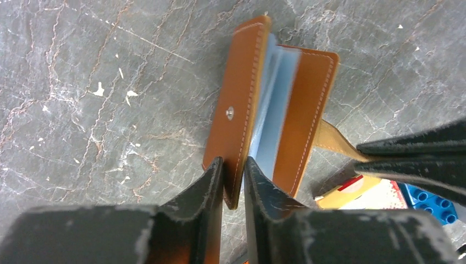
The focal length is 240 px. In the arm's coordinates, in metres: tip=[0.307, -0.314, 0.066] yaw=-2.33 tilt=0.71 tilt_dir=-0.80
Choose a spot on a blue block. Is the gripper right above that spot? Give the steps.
Blue block: at (434, 204)
Where the gripper would land: (233, 162)
Error right in the image: about 0.174 m
Error up in the image: about -0.054 m
Image right, in the arm's axes = (cos(yaw), sin(yaw)) = (cos(-2.33), sin(-2.33)) = (-0.688, -0.725)
Image up, in the arm's axes = (-sin(yaw), cos(yaw)) = (0.725, -0.688)
Move = error right * image right + error up * image up = 0.174 * (-0.688, -0.725) + (-0.054) * (0.725, -0.688) = (-0.159, -0.089) m
New position = tip + move = (0.307, -0.314) + (-0.159, -0.089) = (0.148, -0.403) m
Distance to move = sqrt((-0.159)^2 + (-0.089)^2) = 0.182 m
Lined up (within 0.02 m)? 0.182 >= 0.02, so no
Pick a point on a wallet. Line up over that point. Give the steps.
Wallet: at (269, 126)
Where the gripper would land: (233, 162)
Error right in the image: about 0.024 m
Error up in the image: about 0.021 m
Image right, in the arm's axes = (cos(yaw), sin(yaw)) = (cos(-2.33), sin(-2.33)) = (-0.688, -0.725)
Image up, in the arm's axes = (-sin(yaw), cos(yaw)) = (0.725, -0.688)
Move = error right * image right + error up * image up = 0.024 * (-0.688, -0.725) + 0.021 * (0.725, -0.688) = (-0.001, -0.032) m
New position = tip + move = (0.307, -0.314) + (-0.001, -0.032) = (0.306, -0.346) m
Distance to move = sqrt((-0.001)^2 + (-0.032)^2) = 0.032 m
Lined up before moving (within 0.02 m)? 0.032 >= 0.02, so no
